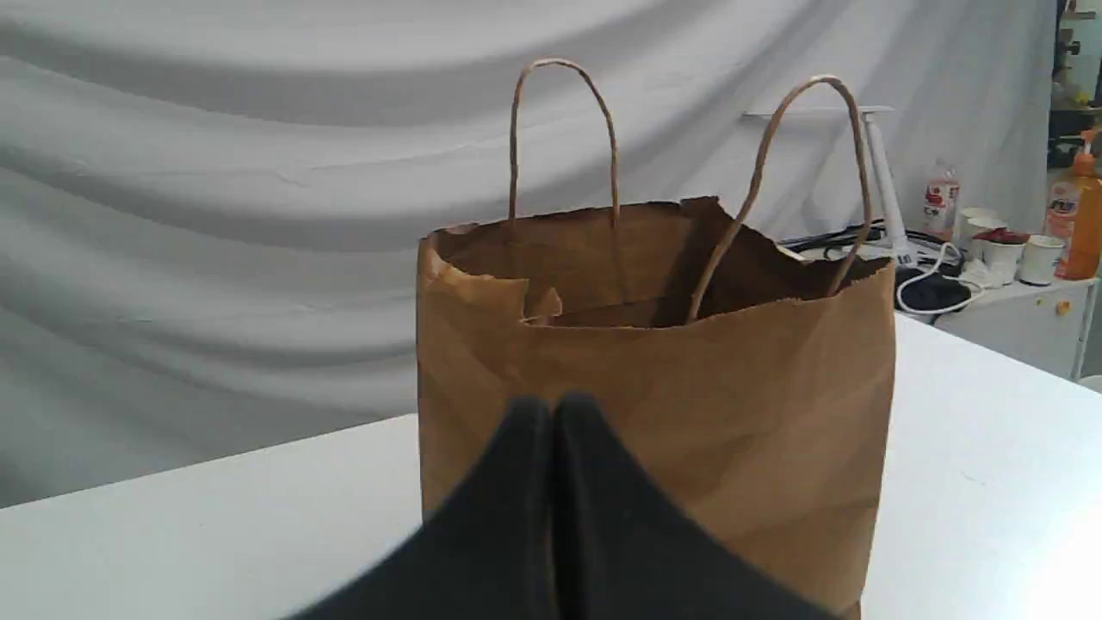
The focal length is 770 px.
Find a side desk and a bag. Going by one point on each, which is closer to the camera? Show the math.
Side desk: at (1006, 302), depth: about 158.6 cm
Bag: at (689, 395), depth: about 32.0 cm
Depths: 32.0 < 158.6
Closer to the camera: bag
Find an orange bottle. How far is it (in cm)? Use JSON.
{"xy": [1075, 216], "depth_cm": 162.5}
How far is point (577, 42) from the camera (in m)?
1.33
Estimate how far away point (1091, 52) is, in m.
1.73
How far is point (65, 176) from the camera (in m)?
1.14
